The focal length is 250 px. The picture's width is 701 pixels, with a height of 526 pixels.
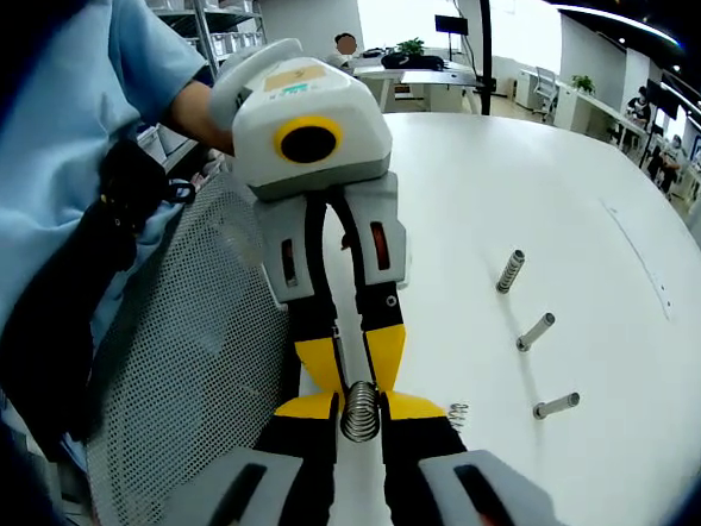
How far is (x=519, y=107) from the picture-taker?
292.2 cm

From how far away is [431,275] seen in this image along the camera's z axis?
27.4 centimetres

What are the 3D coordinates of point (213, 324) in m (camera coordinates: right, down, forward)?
(-0.128, 0.055, 0.205)

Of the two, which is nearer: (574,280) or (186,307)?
(186,307)

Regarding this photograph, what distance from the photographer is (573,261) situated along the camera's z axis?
9.74 inches

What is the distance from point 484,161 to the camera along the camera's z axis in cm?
42.5

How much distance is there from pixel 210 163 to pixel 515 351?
1.969m

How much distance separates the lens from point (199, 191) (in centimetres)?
21.7

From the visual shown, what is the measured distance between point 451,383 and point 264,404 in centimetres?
18.1

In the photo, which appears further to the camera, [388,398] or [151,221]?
[151,221]

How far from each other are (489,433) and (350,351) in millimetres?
156

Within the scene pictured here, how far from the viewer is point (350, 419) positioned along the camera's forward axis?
9.5 centimetres

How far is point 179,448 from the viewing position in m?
0.123

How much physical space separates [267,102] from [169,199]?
17.8 centimetres

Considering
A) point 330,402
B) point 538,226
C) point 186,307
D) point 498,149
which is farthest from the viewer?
point 498,149

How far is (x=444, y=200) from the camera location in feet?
1.169

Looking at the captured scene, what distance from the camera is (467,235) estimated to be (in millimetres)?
306

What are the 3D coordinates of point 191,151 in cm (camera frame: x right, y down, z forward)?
(-100.3, -70.8, 123.4)

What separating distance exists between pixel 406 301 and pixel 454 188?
0.748ft

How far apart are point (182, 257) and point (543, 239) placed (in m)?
0.438

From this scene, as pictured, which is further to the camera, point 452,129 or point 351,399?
point 452,129

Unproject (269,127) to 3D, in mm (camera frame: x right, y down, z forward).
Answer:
(-32, -53, 85)

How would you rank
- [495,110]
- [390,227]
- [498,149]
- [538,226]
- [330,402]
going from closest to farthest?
[330,402], [390,227], [538,226], [498,149], [495,110]
